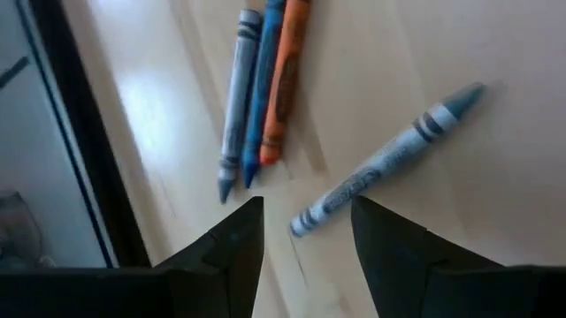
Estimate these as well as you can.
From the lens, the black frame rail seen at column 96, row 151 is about 18.7 cm away.
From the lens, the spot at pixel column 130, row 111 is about 17.5 cm away.
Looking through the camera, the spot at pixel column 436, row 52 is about 9.9 cm away.
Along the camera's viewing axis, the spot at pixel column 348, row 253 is 12.6 cm out.
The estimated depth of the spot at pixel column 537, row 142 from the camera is 9.1 cm.
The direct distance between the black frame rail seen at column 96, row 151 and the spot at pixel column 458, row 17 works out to 20.8 cm.
